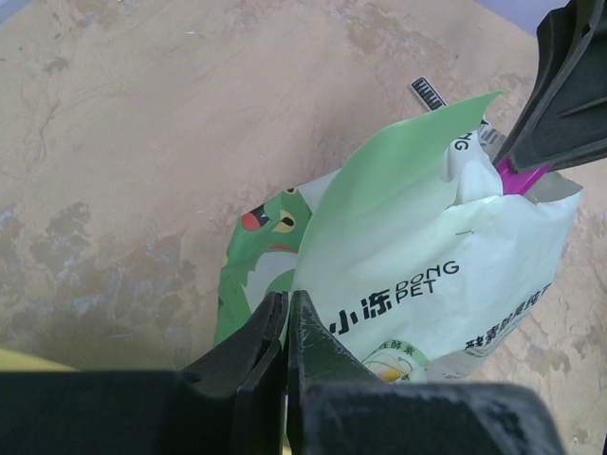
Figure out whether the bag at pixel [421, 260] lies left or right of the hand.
right
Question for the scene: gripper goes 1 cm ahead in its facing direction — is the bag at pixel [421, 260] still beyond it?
yes
